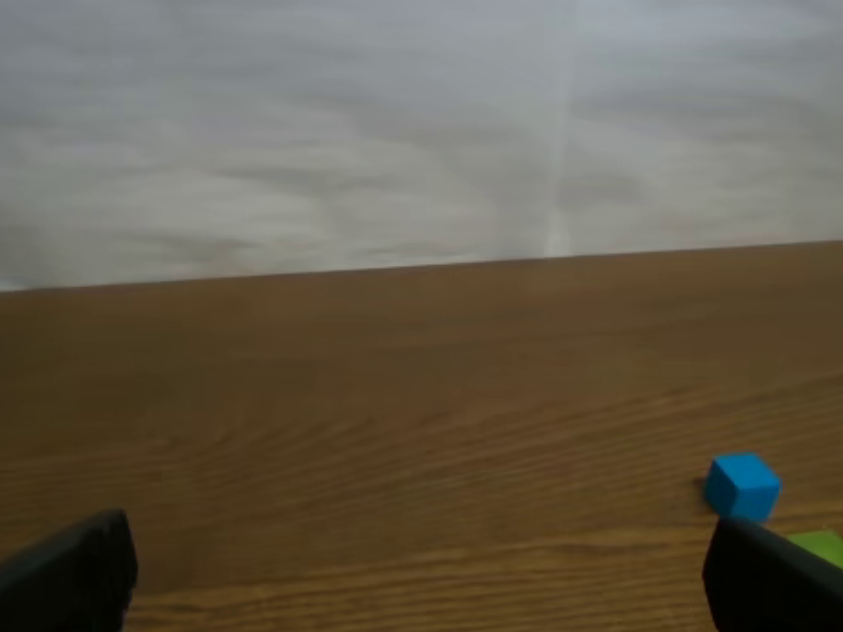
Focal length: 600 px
Is the fingertip distance to the cube located at x=742, y=485 shorter than 16 cm?
=> No.
